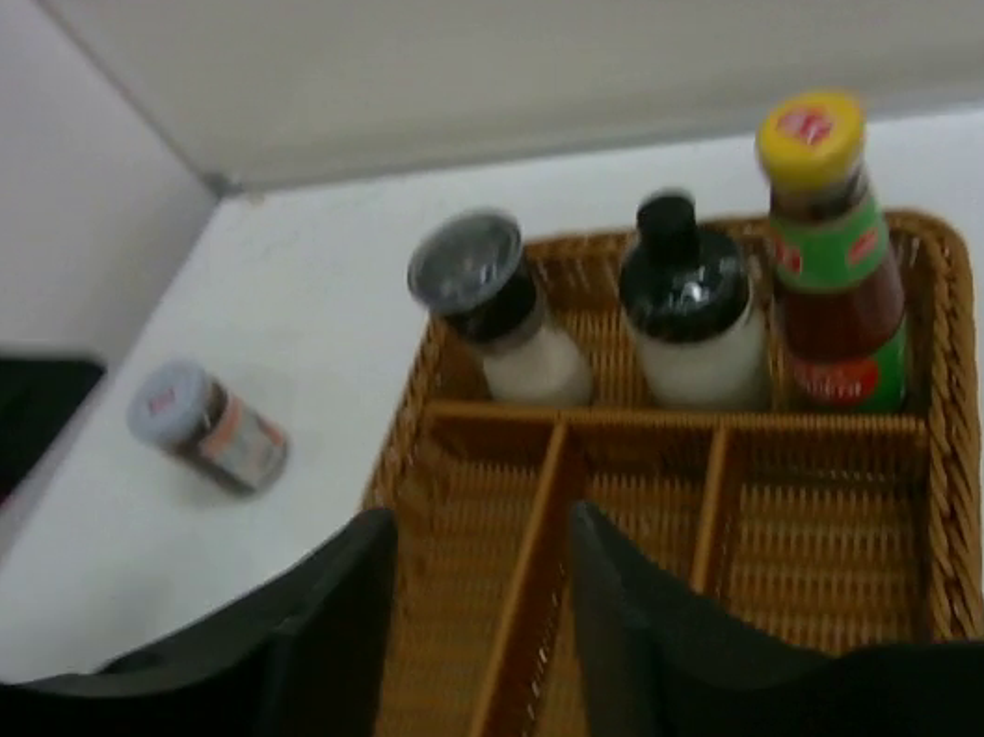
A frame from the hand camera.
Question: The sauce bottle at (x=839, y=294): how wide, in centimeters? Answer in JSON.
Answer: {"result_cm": 4.1}

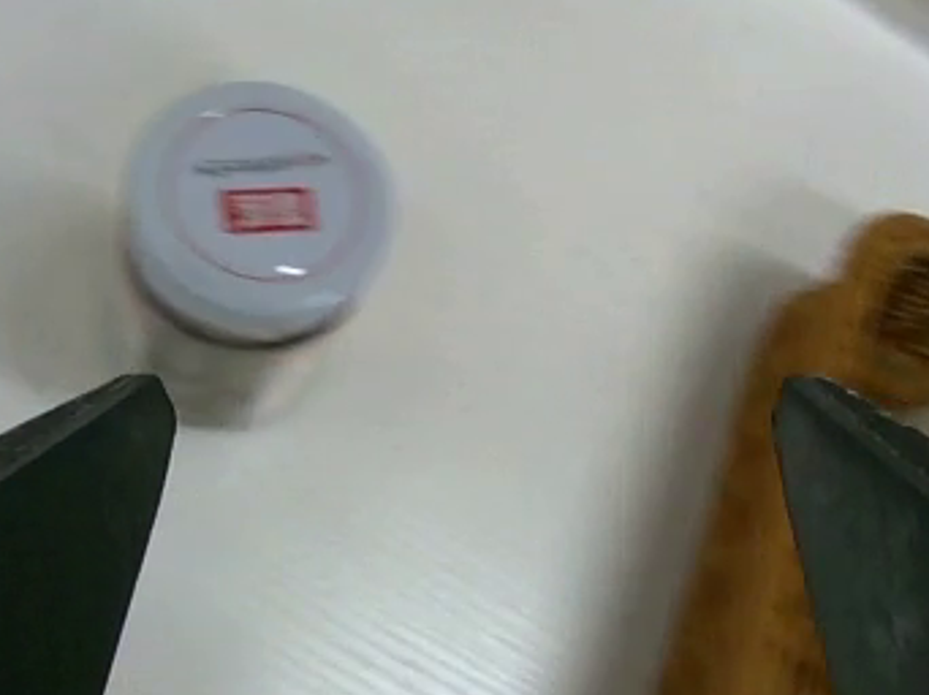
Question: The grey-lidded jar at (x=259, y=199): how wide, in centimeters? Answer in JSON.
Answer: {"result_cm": 5.7}

